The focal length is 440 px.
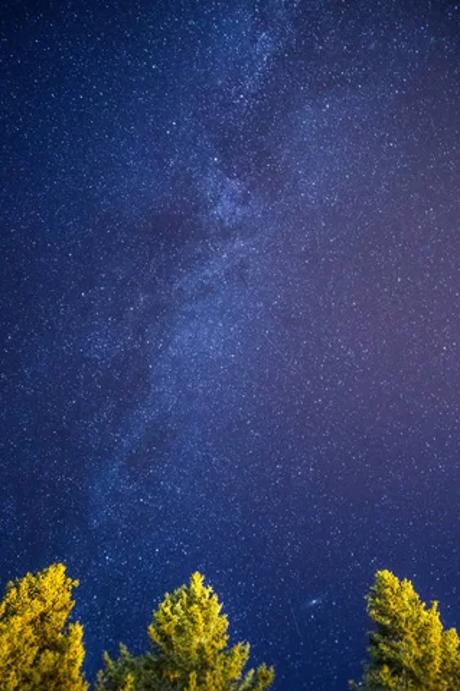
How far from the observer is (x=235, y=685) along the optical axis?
10193 mm

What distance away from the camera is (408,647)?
1078 centimetres

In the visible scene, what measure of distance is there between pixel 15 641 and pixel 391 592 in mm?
9966

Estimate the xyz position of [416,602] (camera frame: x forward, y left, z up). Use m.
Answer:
(12.13, -5.07, -7.13)

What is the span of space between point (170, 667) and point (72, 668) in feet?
8.29

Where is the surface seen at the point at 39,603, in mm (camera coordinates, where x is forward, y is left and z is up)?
(11992, 5358, -7333)

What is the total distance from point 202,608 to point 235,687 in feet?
7.60

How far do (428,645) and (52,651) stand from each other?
9.53 metres

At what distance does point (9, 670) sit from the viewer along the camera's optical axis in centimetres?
1020

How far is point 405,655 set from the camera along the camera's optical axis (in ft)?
34.7

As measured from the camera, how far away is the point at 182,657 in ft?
34.9

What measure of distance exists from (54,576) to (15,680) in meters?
3.12

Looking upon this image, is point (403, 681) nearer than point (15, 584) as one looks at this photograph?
Yes

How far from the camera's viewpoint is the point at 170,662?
35.8 ft

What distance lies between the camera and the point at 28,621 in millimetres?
11551

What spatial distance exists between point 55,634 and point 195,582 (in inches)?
161

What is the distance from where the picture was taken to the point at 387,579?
1242cm

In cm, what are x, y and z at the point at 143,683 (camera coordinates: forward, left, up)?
(1052, 214, -835)

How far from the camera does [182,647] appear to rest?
35.4 feet
